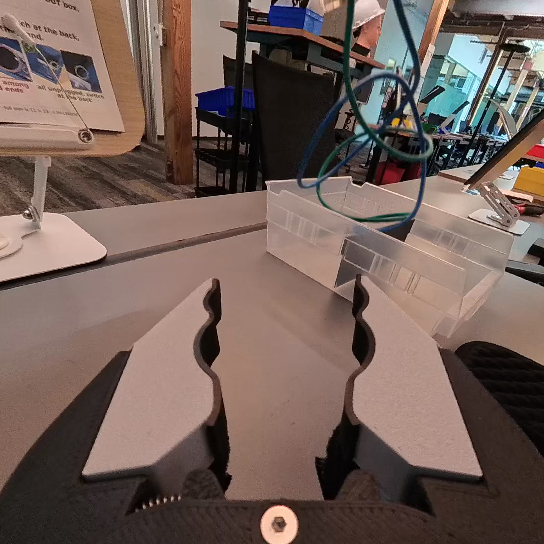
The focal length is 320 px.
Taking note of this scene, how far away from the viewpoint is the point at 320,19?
2182mm

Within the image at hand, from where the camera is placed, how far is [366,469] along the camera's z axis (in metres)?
0.066

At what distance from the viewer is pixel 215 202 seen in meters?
0.662

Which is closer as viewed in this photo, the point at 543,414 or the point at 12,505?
the point at 12,505

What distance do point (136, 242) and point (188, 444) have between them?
43.2 centimetres

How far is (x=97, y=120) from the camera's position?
33.8cm

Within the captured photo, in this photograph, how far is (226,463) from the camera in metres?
0.196

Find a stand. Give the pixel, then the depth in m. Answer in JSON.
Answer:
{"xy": [39, 186], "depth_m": 0.387}

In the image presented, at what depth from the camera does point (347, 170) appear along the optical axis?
5134mm

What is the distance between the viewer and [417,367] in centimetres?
8.0

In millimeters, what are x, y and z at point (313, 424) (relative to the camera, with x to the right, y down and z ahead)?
(32, 120, 233)

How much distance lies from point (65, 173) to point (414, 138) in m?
3.819

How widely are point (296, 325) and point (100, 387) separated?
0.901 feet

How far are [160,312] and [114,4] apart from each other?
1.017 feet

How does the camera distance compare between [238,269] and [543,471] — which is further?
[238,269]

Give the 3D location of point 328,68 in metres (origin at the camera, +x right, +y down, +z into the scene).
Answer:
(0.424, -1.461, 2.473)

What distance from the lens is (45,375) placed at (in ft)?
0.791

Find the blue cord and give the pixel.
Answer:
[407,36]

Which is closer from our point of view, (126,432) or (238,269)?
(126,432)

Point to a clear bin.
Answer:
(381, 240)
